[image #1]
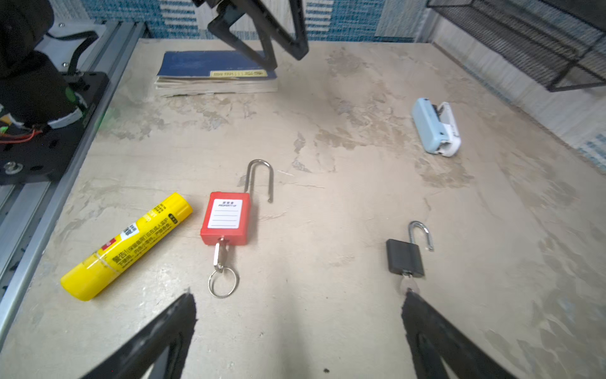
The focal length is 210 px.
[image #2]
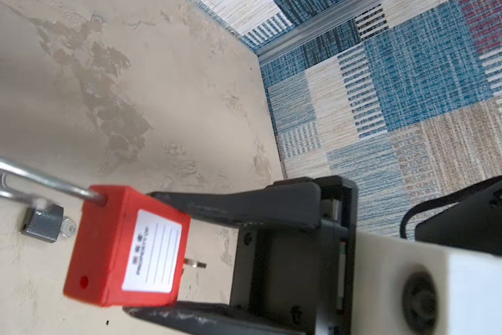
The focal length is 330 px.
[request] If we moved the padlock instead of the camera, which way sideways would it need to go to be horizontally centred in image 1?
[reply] Left
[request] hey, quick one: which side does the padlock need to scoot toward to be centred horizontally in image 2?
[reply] Right
